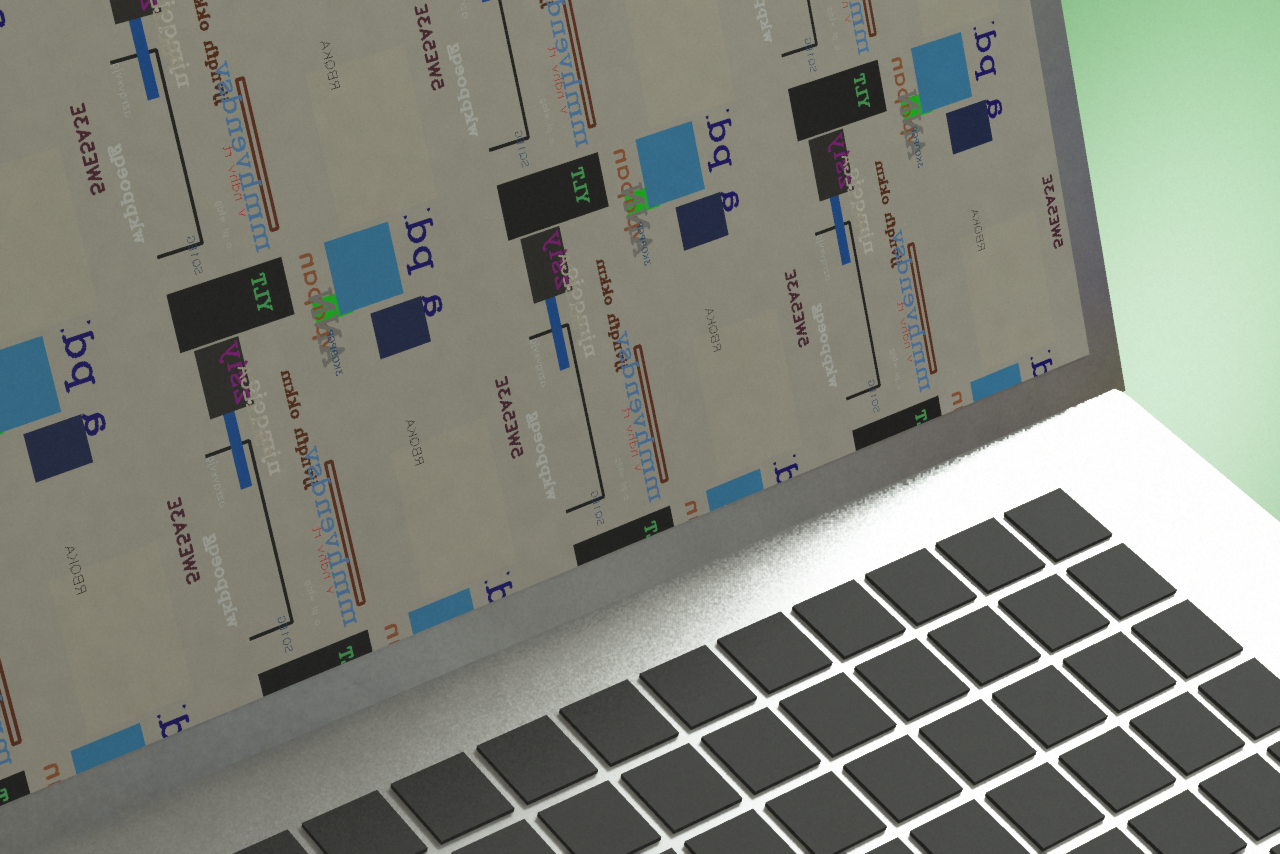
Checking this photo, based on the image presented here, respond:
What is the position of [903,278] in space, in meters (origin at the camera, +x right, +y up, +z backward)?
(0.054, 0.030, -0.673)

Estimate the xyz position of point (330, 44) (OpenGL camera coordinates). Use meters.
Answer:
(-0.055, 0.068, -0.588)

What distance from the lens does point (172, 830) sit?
577mm

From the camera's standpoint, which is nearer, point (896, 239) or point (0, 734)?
point (0, 734)

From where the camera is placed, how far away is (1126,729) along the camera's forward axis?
63.1 centimetres

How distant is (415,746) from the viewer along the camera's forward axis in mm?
601

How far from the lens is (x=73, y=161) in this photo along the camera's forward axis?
22.06 inches

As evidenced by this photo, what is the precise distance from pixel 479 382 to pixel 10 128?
10.6 centimetres

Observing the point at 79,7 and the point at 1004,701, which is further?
the point at 1004,701

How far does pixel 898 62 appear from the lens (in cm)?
66.6

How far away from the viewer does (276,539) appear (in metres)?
0.591

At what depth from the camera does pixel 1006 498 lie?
678 mm

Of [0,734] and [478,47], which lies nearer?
[0,734]

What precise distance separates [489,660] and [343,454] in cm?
5.2

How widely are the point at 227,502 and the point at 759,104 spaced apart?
0.453 feet

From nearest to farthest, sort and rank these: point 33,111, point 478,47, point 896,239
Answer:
point 33,111 → point 478,47 → point 896,239

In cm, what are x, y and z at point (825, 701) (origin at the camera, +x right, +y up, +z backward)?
(3.5, -5.2, -62.4)

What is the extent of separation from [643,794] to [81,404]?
124 mm

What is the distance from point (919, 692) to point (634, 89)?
0.127 m

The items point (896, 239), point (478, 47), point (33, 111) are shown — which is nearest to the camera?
point (33, 111)

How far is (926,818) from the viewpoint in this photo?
0.605 m

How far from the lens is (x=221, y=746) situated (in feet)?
1.932

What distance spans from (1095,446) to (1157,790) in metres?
0.100
